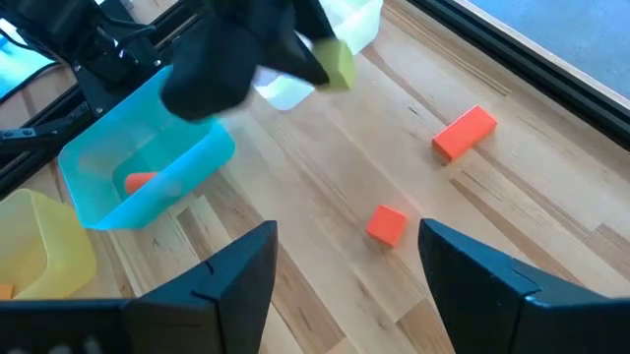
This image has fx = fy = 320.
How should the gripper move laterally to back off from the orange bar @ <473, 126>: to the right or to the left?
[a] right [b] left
b
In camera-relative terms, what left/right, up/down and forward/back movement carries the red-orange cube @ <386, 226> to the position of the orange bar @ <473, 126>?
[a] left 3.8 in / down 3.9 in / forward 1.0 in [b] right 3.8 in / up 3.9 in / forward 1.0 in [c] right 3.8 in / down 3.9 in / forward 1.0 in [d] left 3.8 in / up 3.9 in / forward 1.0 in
b
